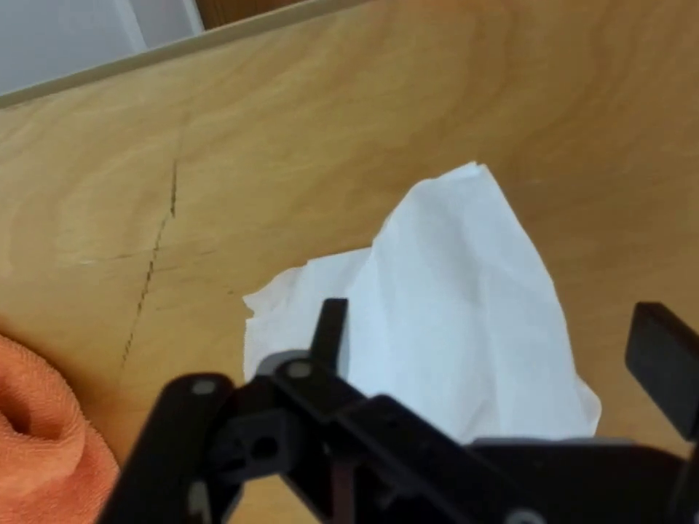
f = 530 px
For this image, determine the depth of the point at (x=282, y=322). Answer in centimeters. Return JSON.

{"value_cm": 21.7}

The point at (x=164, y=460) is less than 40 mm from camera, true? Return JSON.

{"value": false}

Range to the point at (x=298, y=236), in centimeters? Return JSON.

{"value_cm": 20.7}

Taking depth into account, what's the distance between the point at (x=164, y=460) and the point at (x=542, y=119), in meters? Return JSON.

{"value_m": 0.144}

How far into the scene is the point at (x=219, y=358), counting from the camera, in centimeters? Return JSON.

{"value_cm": 24.1}

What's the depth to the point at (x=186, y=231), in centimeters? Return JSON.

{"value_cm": 21.9}

